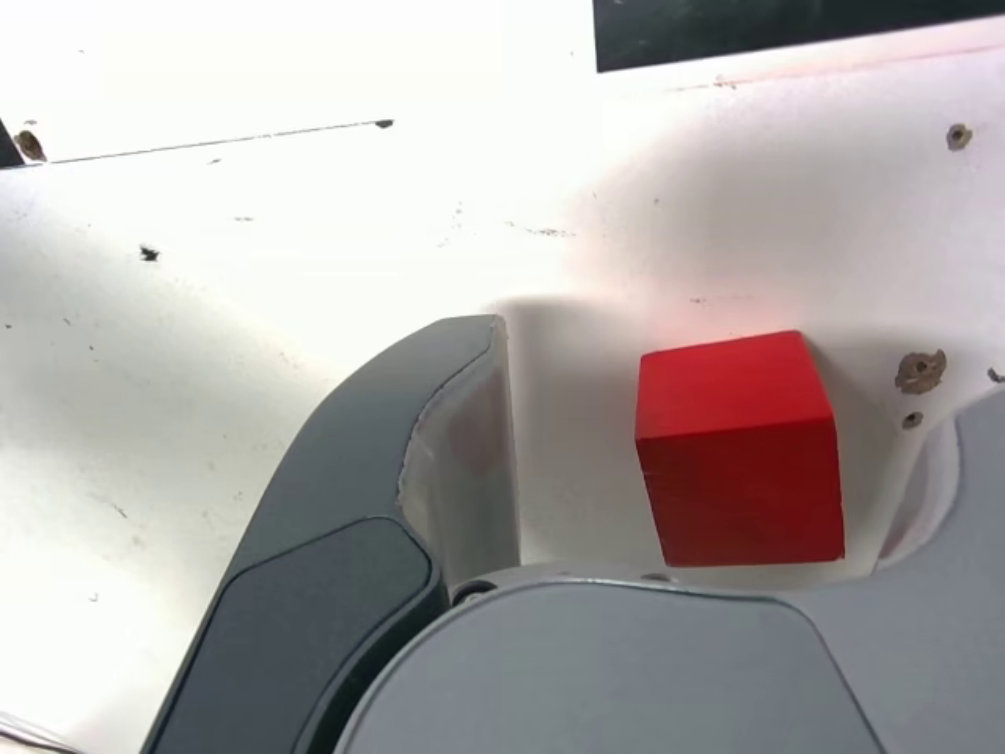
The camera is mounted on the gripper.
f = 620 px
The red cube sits 5.0 in from the camera.
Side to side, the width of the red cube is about 1.5 in.
